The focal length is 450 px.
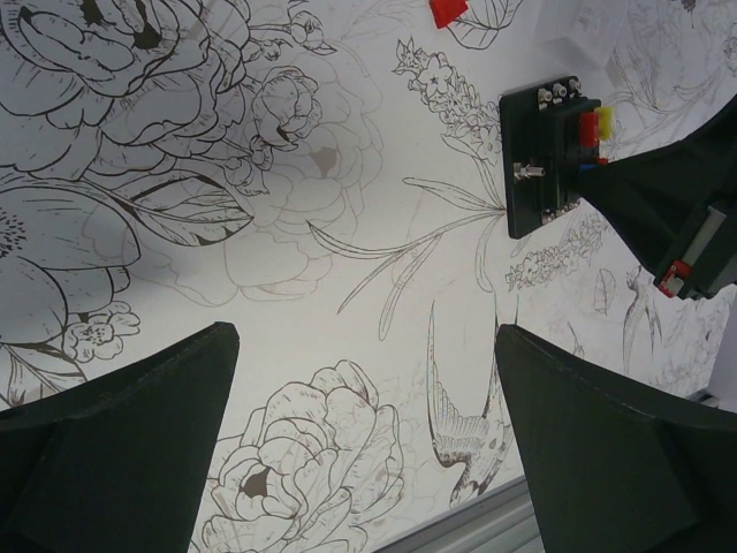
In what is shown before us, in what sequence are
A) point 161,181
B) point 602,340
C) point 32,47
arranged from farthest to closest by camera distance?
point 602,340, point 161,181, point 32,47

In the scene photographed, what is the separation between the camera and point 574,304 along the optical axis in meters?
0.35

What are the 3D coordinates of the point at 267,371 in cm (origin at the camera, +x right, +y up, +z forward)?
(-4.6, -4.2, 20.3)

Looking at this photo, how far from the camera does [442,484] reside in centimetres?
30.4

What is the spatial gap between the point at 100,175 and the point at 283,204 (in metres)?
0.07

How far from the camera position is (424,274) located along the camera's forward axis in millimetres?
246

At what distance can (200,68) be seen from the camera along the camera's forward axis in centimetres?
15.7

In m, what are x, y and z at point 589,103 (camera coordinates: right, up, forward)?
(0.129, 0.103, 0.262)

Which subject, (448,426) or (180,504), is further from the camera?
(448,426)

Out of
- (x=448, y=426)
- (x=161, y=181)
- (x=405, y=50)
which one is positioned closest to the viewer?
(x=161, y=181)

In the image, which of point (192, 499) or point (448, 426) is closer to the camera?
point (192, 499)

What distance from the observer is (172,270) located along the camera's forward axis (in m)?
0.17

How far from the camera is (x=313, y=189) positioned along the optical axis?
0.19 meters

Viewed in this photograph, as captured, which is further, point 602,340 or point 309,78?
point 602,340

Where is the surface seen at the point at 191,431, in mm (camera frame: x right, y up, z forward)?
(-46, -39, 115)

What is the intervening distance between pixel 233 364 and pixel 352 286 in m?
0.08

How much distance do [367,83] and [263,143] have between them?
0.06 meters

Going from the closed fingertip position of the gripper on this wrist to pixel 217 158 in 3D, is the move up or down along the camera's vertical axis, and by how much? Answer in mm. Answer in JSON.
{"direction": "up", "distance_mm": 63}

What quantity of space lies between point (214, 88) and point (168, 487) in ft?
0.43

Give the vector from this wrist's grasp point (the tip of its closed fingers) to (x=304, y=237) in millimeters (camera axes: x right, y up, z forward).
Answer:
(-22, 36, 48)

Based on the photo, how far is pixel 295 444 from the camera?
222mm

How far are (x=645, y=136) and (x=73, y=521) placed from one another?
1.367 feet

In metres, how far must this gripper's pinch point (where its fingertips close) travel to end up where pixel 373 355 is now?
0.09

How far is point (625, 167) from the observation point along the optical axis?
237 millimetres

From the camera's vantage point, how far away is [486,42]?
0.23m

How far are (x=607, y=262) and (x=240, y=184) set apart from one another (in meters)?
0.31

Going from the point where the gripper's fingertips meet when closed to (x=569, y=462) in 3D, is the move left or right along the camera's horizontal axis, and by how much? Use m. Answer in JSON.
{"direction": "right", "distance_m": 0.049}
